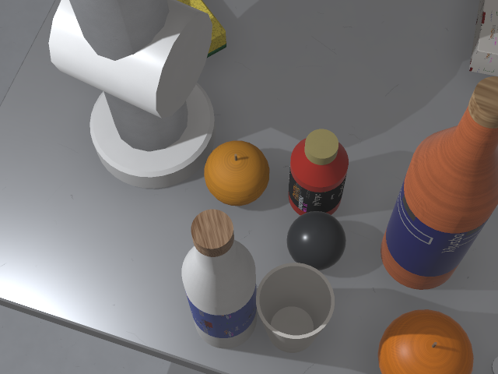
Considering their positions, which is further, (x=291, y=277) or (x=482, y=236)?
(x=482, y=236)

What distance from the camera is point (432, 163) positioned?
0.626 metres

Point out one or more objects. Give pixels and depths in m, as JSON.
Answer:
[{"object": "bottle", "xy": [219, 282], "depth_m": 0.635}]

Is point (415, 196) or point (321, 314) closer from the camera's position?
point (415, 196)

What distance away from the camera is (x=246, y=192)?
2.629ft

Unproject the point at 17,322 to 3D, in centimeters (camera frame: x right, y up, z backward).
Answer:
(-47.9, -28.0, -171.9)

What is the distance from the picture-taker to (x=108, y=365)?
168.0cm

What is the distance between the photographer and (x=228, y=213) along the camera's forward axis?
84.1 cm

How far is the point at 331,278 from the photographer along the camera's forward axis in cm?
81.1

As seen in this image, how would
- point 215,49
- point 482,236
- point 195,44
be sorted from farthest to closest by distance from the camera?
point 215,49
point 482,236
point 195,44

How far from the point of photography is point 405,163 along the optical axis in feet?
2.826

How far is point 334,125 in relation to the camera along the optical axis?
34.69 inches

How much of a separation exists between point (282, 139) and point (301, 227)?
0.132 meters

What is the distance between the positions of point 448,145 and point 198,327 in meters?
0.288

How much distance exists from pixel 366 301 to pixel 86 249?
11.02 inches

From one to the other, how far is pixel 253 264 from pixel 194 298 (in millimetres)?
54

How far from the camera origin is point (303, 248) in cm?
77.3

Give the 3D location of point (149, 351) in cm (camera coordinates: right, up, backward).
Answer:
(-9.6, -15.8, -79.7)
